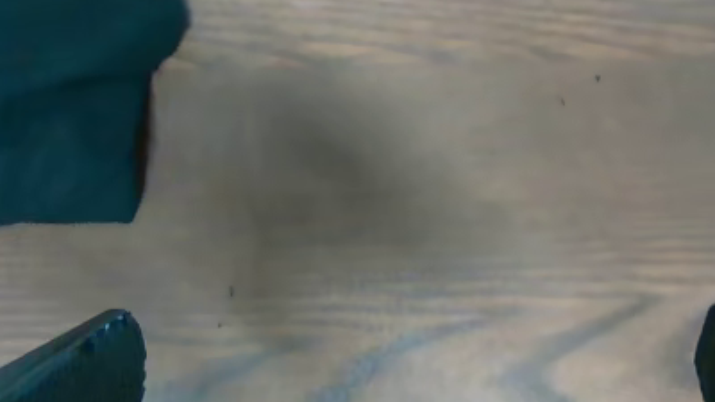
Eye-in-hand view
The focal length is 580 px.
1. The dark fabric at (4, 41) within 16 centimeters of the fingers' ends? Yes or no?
no
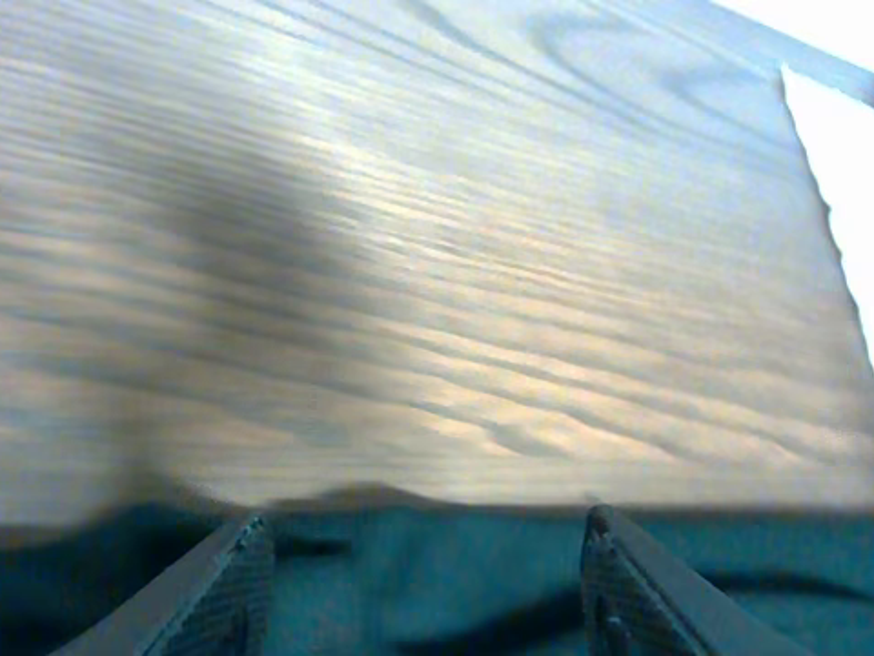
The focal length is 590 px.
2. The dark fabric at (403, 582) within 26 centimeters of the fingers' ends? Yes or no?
yes
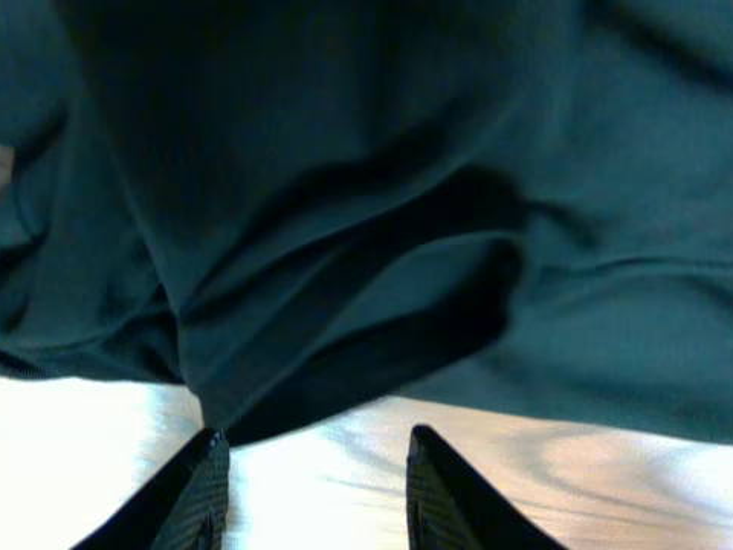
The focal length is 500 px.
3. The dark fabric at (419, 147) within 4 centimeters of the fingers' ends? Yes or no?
no
